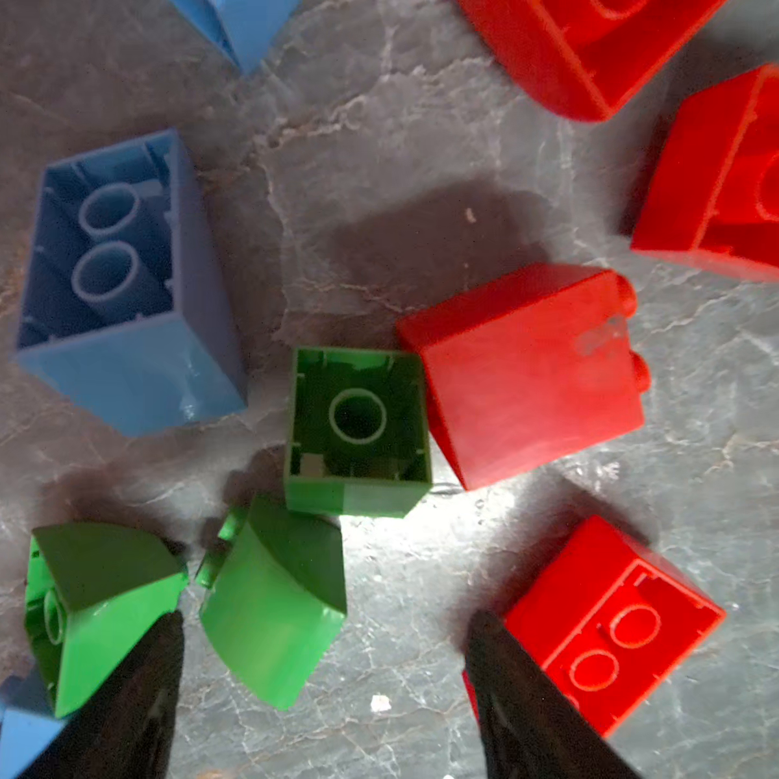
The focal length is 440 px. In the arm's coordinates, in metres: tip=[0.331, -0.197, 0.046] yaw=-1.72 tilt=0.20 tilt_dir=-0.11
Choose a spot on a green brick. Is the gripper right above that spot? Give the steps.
Green brick: at (273, 607)
Going straight down, the gripper lands at: (321, 609)
Gap right in the image ≈ -0.012 m
Gap up in the image ≈ -0.002 m
Image right, in the arm's axes = (cos(yaw), sin(yaw)) = (cos(-1.72), sin(-1.72)) = (-0.149, -0.989)
Image up, in the arm's axes = (-sin(yaw), cos(yaw)) = (0.989, -0.149)
Move = gap right × image right + gap up × image up = -0.012 × (-0.149, -0.989) + (-0.002) × (0.989, -0.149) = (0.000, 0.012) m
Target = tip + move = (0.331, -0.197) + (0.000, 0.012) = (0.331, -0.185) m
Length of the move = √(0.000² + 0.012²) = 0.012 m
Lined up (within 0.02 m)? 0.012 < 0.02, so yes
